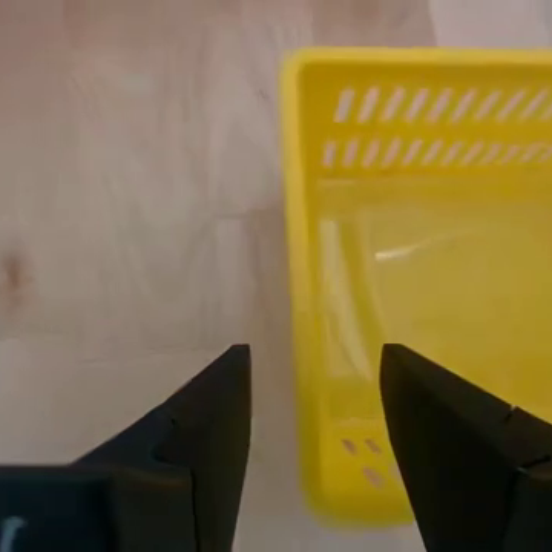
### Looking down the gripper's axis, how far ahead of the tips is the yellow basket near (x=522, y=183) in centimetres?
8.6cm

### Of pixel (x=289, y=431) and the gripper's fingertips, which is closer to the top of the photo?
the gripper's fingertips

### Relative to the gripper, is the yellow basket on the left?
no

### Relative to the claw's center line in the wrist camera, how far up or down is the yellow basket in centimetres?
2.5cm up

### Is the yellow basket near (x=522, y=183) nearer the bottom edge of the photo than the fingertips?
no

